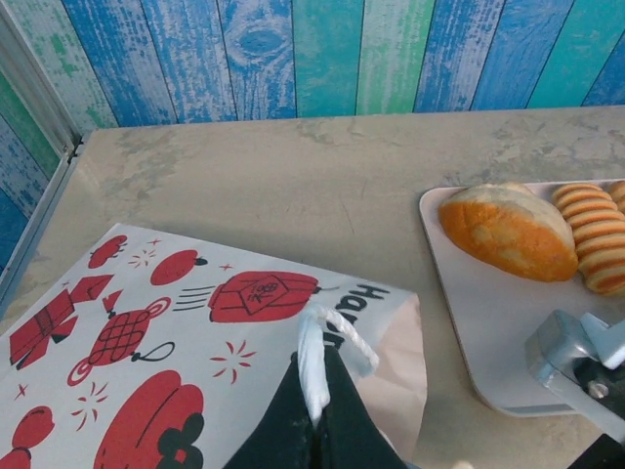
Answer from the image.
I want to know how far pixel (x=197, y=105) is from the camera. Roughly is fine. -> about 59 centimetres
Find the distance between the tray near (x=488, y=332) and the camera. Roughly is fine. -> about 37 centimetres
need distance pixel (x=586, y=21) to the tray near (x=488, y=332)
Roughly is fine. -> about 47 centimetres
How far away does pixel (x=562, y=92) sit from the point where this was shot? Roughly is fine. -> about 61 centimetres
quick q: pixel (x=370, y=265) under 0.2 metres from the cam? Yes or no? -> no
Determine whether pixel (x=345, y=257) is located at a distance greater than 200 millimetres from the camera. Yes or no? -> yes
